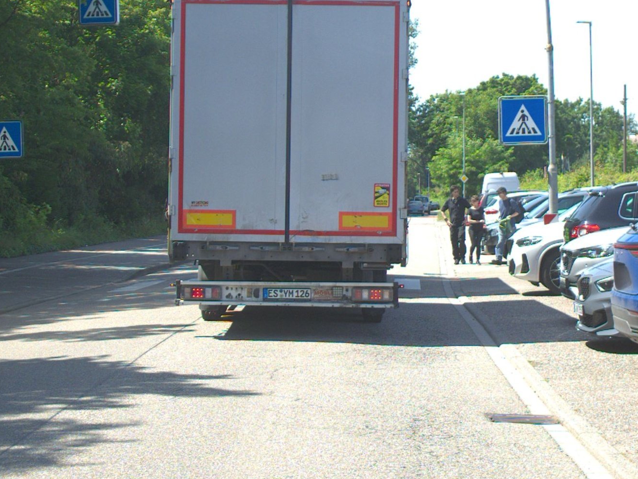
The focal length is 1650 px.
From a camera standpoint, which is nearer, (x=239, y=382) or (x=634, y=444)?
(x=634, y=444)

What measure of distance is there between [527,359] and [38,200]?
36312 millimetres

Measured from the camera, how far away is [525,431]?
11.2m

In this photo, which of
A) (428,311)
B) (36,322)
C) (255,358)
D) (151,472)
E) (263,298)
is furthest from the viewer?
(428,311)

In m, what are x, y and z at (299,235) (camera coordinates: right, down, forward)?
(-0.20, -0.04, 17.21)

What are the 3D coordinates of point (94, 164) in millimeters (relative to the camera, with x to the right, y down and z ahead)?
(-7754, -2553, 56906)

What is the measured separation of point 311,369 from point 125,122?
46883 millimetres

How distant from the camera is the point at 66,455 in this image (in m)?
9.57

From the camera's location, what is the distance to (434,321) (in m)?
20.8

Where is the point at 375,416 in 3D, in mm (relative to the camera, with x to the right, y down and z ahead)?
(401, 1250, 11730)

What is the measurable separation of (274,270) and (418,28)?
4680mm

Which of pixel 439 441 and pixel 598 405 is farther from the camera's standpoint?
pixel 598 405

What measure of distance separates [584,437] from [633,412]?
979mm

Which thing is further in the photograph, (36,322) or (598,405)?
(36,322)

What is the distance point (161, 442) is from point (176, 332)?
847 cm

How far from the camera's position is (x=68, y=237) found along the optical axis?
157 feet

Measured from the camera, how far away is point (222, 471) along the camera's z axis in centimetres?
917

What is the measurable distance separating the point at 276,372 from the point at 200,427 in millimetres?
3598

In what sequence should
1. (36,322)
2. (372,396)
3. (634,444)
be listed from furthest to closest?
(36,322) → (372,396) → (634,444)

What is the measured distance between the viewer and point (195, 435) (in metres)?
10.5

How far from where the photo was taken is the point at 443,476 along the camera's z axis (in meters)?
9.24

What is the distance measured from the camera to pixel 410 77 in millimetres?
17192

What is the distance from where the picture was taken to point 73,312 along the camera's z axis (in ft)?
76.4
